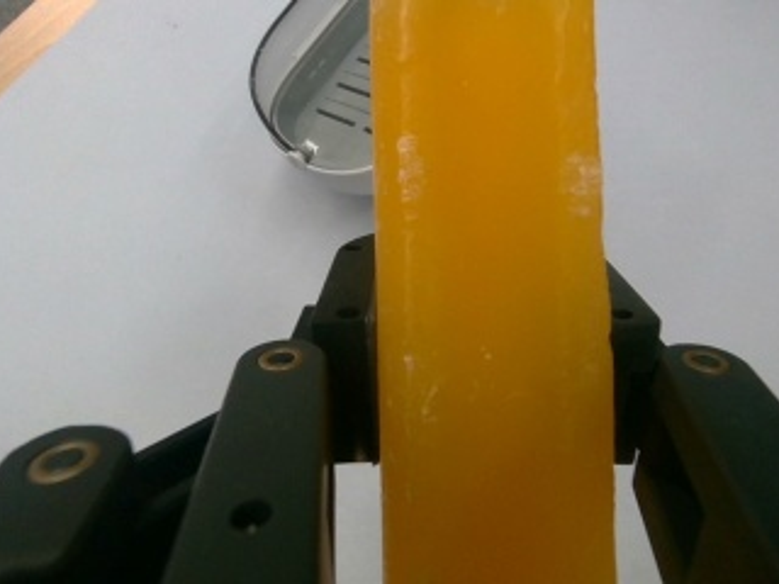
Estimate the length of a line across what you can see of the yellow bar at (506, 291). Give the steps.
Real span ≈ 3.3 cm
Endpoints: (379, 294), (605, 289)
Span in the image = √((605 − 379)² + (294 − 289)²) = 226 px
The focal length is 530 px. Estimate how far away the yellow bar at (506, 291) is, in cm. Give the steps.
Depth = focal length × real span / span in the image = 530 × 3.3 / 226 = 7.7 cm
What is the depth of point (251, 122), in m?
0.282
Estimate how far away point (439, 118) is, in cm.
7.6
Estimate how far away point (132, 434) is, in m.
0.243
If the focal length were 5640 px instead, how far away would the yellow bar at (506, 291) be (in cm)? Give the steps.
Depth = focal length × real span / span in the image = 5640 × 3.3 / 226 = 82.4 cm
